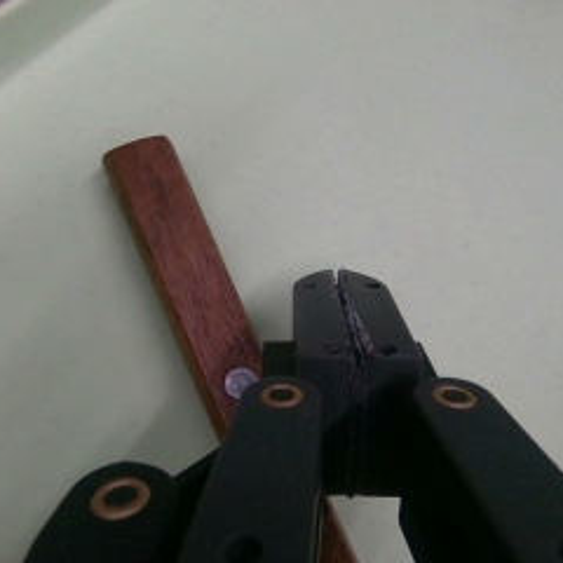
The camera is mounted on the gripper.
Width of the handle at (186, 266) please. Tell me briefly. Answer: A gripper closing on the handle at (186, 266) needs an opening of about 1.4 centimetres.
